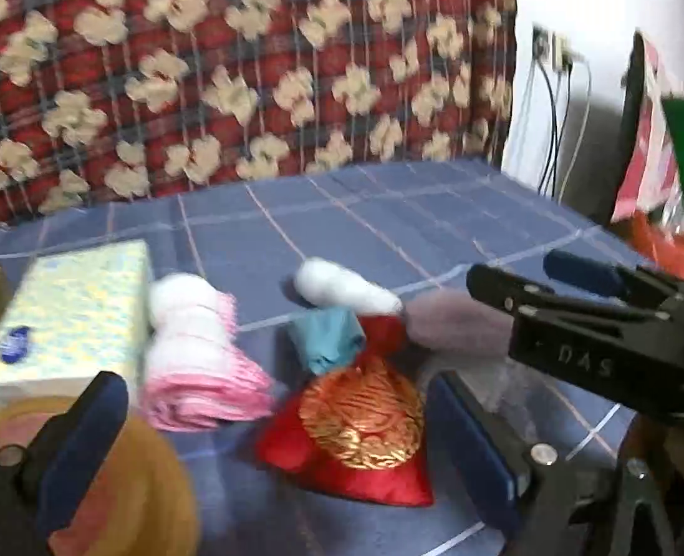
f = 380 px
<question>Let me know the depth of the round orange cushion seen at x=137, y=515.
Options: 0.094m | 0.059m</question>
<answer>0.094m</answer>
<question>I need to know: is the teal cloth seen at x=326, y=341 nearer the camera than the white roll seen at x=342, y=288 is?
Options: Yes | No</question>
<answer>Yes</answer>
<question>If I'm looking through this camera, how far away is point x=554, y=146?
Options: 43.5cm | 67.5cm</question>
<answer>67.5cm</answer>
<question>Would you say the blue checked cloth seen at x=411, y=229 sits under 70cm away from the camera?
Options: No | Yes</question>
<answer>Yes</answer>
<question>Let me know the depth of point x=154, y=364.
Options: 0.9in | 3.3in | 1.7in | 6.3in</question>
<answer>6.3in</answer>
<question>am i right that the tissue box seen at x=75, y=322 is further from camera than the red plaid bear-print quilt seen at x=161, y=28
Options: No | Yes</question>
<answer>No</answer>
